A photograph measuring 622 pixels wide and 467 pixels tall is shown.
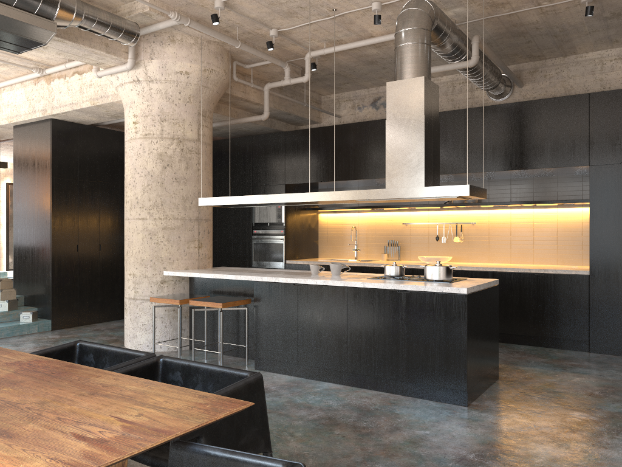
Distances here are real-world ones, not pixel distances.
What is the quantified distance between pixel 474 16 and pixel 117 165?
5698mm

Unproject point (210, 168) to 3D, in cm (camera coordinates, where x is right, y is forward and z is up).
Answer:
(-127, 679, 82)

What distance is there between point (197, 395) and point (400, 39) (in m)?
3.95

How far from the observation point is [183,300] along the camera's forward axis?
5592 mm

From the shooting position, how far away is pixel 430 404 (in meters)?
4.37

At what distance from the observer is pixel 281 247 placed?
342 inches

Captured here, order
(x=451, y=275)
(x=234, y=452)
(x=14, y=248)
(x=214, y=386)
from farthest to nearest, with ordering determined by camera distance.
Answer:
(x=14, y=248) → (x=451, y=275) → (x=214, y=386) → (x=234, y=452)

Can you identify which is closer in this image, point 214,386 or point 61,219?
point 214,386

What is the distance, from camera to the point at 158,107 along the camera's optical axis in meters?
6.31

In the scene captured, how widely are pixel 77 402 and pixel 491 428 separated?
2914 mm

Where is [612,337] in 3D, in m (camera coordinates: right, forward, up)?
(3.44, 6.14, -1.18)

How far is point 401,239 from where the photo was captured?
8637mm

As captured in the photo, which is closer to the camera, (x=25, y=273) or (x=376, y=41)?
(x=376, y=41)

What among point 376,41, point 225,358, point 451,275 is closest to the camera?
point 451,275

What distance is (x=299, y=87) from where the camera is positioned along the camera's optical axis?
890cm

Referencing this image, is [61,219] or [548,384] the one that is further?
[61,219]

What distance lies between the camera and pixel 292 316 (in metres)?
5.21

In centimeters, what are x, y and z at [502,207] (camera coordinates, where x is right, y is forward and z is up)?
(277, 778, 38)

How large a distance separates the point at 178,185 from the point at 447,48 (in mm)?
3370

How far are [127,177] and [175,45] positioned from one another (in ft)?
5.42

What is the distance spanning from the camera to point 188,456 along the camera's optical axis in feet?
5.67

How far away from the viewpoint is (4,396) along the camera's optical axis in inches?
81.4

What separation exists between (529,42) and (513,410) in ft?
15.5
